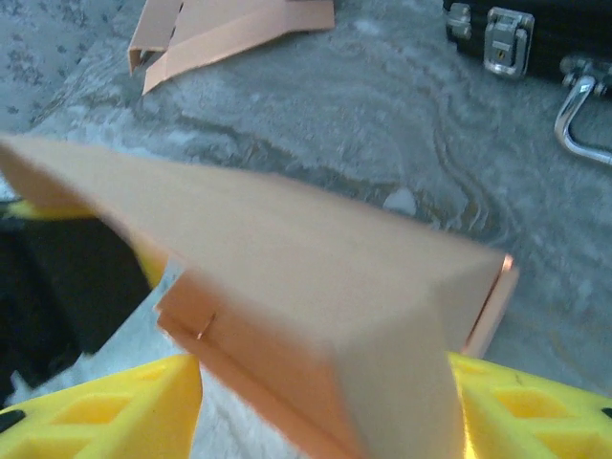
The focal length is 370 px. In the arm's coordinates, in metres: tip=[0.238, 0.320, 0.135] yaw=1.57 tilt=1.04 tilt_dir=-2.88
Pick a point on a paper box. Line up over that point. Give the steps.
Paper box: pixel (196, 33)
Going straight down, the gripper lands at: (405, 409)
Offset right in the picture ~ -0.157 m
Offset up in the picture ~ 0.361 m
Picture right, in the arm's axes = (cos(yaw), sin(yaw)) = (cos(1.57), sin(1.57)) = (0.001, 1.000)
Picture up, in the arm's axes = (-sin(yaw), cos(yaw)) = (-1.000, 0.001)
Move = offset right * picture right + offset up * picture up = -0.157 * (0.001, 1.000) + 0.361 * (-1.000, 0.001) = (-0.361, -0.157) m
Goal = tip + move = (0.238, 0.320) + (-0.361, -0.157) = (-0.123, 0.163) m
Length of the move = sqrt((-0.361)**2 + (-0.157)**2) = 0.394 m
Lined up before moving (within 0.02 m)? 0.394 >= 0.02, so no
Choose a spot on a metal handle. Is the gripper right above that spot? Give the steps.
Metal handle: pixel (585, 85)
Going straight down, the gripper lands at: (405, 409)
Offset right in the picture ~ 0.120 m
Offset up in the picture ~ 0.142 m
Picture right, in the arm's axes = (cos(yaw), sin(yaw)) = (cos(1.57), sin(1.57)) = (0.001, 1.000)
Picture up, in the arm's axes = (-sin(yaw), cos(yaw)) = (-1.000, 0.001)
Move = offset right * picture right + offset up * picture up = 0.120 * (0.001, 1.000) + 0.142 * (-1.000, 0.001) = (-0.142, 0.120) m
Goal = tip + move = (0.238, 0.320) + (-0.142, 0.120) = (0.096, 0.440) m
Length of the move = sqrt((-0.142)**2 + 0.120**2) = 0.186 m
Lined up (within 0.02 m)? 0.186 >= 0.02, so no
